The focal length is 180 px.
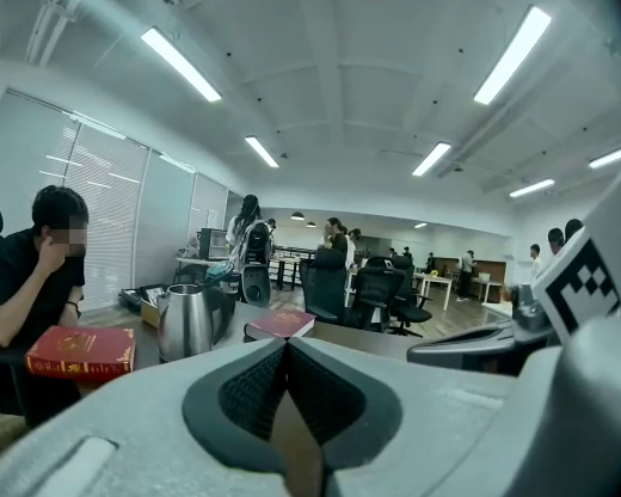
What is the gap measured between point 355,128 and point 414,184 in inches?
81.62

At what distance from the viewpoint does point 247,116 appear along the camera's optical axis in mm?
2890

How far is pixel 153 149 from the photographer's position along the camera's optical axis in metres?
1.97

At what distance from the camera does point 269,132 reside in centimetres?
349.5

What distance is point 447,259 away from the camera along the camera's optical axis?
4862mm

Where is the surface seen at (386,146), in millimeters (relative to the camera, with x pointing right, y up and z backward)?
(1854, 2425, -3902)

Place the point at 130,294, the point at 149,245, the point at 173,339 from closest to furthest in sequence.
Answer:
the point at 173,339
the point at 130,294
the point at 149,245

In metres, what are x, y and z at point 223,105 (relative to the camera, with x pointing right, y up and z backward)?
(-1.478, 2.594, -2.516)

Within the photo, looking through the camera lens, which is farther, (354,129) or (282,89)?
(354,129)

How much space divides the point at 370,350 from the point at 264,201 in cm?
491.4

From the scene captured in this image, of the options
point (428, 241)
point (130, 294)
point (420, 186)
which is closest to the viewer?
point (130, 294)

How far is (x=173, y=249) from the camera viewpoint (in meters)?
2.65

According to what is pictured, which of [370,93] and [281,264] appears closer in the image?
[370,93]

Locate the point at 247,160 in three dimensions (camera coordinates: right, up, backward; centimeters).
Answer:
(-174.1, 253.0, -465.8)

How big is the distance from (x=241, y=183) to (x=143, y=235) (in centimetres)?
308.6

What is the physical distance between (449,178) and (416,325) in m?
3.84

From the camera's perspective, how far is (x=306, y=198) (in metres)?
4.74

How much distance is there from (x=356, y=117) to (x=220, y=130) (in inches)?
114.99

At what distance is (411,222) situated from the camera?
482.8 cm

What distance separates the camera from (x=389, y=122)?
3.11 metres

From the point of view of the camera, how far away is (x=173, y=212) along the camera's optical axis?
258.0 centimetres

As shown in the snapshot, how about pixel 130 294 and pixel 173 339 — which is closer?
pixel 173 339

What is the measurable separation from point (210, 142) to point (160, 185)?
1589 millimetres
